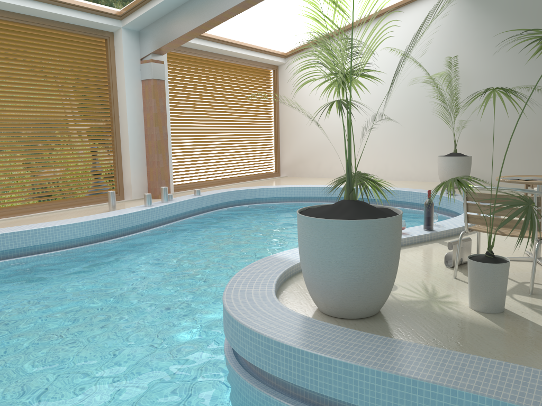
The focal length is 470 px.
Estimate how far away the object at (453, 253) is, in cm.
401.1
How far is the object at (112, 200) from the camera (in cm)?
738.3
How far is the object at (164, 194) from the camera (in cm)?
770.4
